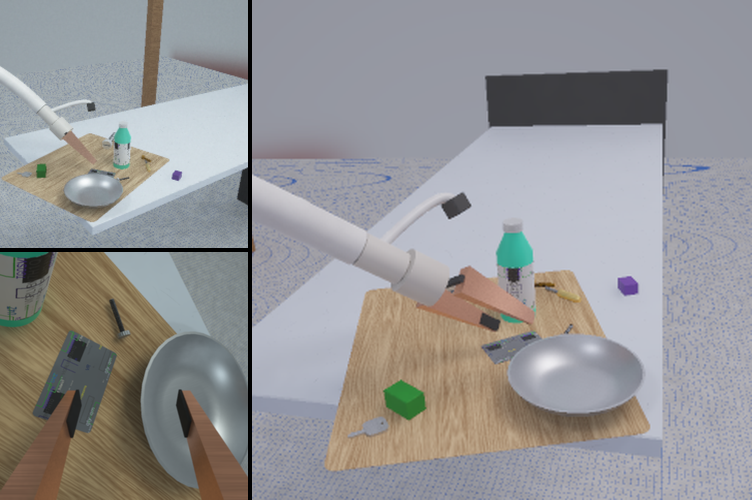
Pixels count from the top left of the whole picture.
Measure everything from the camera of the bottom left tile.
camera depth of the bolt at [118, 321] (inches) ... 8.8
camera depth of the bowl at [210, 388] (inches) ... 10.9
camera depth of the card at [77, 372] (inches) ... 8.0
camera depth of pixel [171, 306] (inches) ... 10.8
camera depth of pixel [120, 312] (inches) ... 9.3
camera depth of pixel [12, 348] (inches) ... 7.1
